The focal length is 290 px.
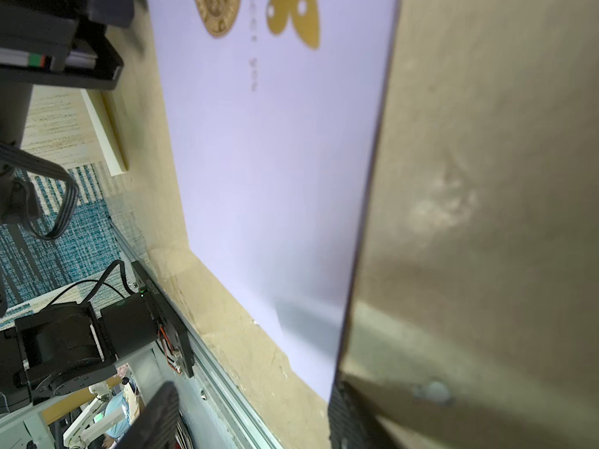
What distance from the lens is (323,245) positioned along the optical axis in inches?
3.23

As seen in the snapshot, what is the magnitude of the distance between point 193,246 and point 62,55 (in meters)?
0.104

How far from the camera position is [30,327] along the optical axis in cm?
25.5

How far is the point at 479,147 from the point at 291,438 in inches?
5.97

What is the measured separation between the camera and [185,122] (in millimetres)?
121

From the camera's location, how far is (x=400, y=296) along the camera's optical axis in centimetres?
6.8

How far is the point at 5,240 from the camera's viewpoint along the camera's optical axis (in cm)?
46.3

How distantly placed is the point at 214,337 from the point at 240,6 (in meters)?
0.185

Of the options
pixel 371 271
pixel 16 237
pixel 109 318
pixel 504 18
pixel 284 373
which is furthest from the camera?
pixel 16 237

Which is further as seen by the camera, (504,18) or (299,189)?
(299,189)

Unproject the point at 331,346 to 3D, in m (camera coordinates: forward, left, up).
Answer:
(0.094, -0.009, -0.036)

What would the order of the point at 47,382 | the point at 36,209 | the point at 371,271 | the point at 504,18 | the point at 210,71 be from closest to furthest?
the point at 504,18, the point at 371,271, the point at 210,71, the point at 36,209, the point at 47,382

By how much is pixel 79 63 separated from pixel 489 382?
16.5 centimetres

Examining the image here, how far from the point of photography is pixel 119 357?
0.988ft

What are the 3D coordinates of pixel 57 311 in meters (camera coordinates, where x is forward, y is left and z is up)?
(0.283, 0.264, -0.089)

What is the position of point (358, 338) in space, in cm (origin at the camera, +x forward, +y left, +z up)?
(8.3, -1.5, -2.9)

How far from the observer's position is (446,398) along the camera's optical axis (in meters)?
0.068

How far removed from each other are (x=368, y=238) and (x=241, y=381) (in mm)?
156

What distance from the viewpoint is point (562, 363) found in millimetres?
50

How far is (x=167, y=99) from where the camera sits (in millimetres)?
129

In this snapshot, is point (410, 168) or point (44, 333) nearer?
point (410, 168)

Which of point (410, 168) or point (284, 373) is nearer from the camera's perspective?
point (410, 168)
